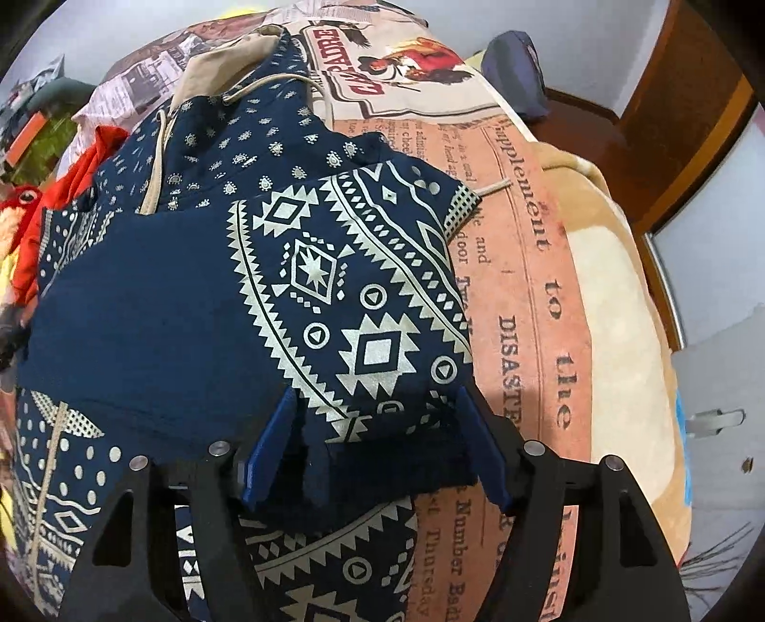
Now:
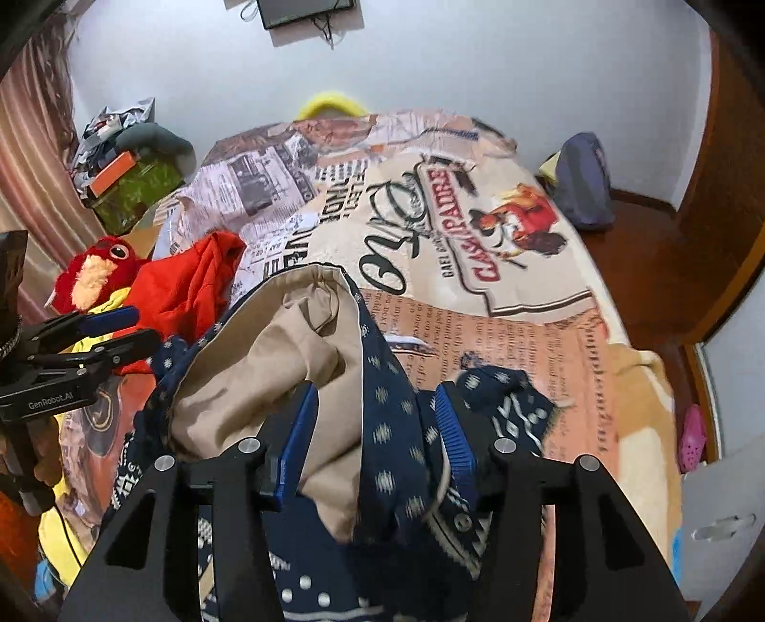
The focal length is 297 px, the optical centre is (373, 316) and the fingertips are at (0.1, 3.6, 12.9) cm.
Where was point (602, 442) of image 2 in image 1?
[540, 234]
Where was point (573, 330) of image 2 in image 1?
[478, 129]
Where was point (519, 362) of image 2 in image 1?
[403, 149]
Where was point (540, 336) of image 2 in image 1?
[432, 129]
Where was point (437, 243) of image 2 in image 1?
[317, 79]
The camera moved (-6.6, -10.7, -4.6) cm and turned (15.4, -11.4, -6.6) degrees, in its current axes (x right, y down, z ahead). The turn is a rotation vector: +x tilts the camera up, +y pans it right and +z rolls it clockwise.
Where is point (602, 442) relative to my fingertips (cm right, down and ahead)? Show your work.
Match in image 1: (540, 234)
Lens distortion: too large to triangulate
Depth by eye ≈ 18.3 cm
Right of the camera ≈ 20.0 cm
Down from the camera ≈ 11.0 cm
From the fingertips = (right, down, depth) - fingertips = (20.0, 11.0, 18.3) - (0.1, 3.6, 12.9) = (19.9, 7.4, 5.4) cm
Between the fingers? no
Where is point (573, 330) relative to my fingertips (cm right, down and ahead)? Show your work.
Match in image 1: (478, 129)
Lens distortion: too large to triangulate
Depth by eye ≈ 26.7 cm
Right of the camera ≈ 21.7 cm
Down from the camera ≈ 1.6 cm
From the fingertips = (right, down, depth) - fingertips = (21.7, 1.6, 26.7) - (0.1, 3.6, 12.9) = (21.6, -2.0, 13.8) cm
Between the fingers? no
